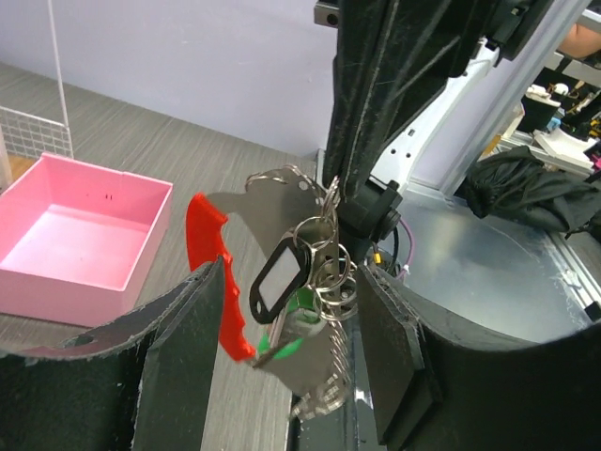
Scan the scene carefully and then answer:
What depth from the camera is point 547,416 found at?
0.045 metres

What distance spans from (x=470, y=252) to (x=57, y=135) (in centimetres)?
67.7

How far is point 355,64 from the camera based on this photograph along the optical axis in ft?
0.413

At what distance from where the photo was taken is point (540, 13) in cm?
38.9

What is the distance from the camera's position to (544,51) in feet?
2.010

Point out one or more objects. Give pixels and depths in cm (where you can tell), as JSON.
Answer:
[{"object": "black tag", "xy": [279, 272], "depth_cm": 15.7}, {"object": "green tag", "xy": [285, 351]}, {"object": "pink tray", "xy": [74, 235], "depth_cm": 43.8}, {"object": "keyring", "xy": [324, 282]}]

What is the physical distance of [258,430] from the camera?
344mm

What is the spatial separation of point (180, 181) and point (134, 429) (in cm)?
54.4

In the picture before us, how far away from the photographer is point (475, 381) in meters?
0.056

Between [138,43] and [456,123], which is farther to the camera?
[456,123]

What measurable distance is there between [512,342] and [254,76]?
692 mm

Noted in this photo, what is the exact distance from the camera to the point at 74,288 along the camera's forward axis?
32.4 cm

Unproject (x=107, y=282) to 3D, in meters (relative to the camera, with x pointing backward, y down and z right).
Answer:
(-0.407, 0.061, -0.215)

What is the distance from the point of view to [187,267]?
1.506 feet

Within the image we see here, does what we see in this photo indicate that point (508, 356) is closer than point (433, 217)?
Yes

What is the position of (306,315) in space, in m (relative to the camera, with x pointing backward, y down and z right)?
(-0.164, 0.039, 0.002)

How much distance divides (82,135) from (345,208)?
44.4 centimetres

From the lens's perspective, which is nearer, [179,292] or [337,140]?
[179,292]
